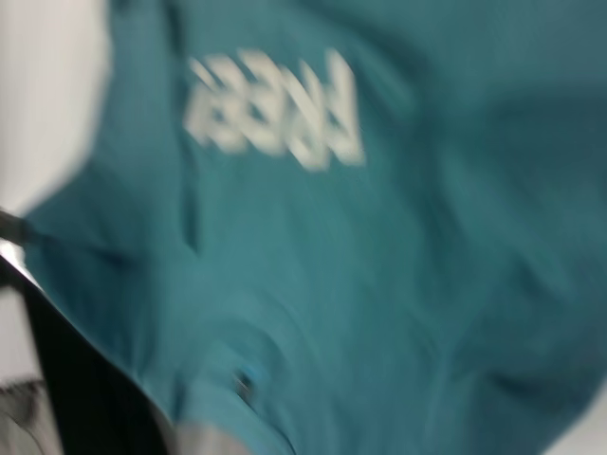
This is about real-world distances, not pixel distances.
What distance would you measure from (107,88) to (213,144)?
16.0 centimetres

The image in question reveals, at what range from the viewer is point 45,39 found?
0.698 metres

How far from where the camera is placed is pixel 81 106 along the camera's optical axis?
615mm

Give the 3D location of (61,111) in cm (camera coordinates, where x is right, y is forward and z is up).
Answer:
(-28.2, 65.8, 13.5)

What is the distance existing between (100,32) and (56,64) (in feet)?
0.403

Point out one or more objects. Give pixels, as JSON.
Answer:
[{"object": "shirt", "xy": [380, 284]}]

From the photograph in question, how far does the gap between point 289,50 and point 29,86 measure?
52.4cm

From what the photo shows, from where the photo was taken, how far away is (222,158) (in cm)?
40.1

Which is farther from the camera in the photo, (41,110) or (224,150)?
(41,110)

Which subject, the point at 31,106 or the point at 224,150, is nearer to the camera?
the point at 224,150

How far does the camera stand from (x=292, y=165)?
348 mm

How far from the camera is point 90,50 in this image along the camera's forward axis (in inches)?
23.39

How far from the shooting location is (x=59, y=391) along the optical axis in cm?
76.3

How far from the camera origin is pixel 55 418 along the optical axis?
75.2 cm

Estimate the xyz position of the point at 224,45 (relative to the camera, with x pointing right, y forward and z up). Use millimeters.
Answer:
(-59, 399, 128)

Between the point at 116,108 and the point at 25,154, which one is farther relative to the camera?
the point at 25,154

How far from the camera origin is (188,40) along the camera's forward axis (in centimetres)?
42.5

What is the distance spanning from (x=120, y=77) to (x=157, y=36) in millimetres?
66
